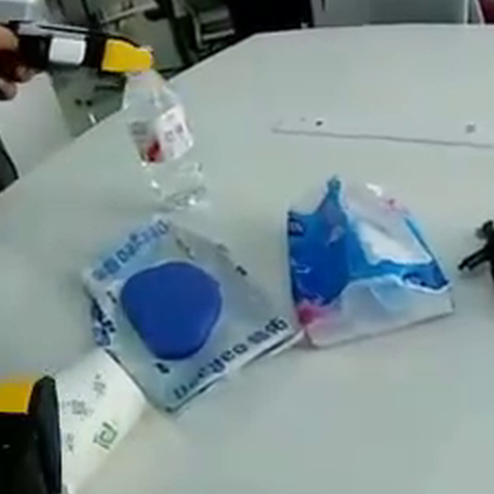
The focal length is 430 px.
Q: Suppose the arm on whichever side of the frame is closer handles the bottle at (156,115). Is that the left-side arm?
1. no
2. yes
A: 2
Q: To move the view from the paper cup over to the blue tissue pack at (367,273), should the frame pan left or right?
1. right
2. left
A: 1
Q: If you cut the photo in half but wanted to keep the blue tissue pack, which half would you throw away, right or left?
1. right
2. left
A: 2
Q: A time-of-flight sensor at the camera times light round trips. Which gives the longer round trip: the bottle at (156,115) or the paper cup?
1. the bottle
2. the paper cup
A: 1
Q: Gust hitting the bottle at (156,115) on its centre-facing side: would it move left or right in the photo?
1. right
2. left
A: 2
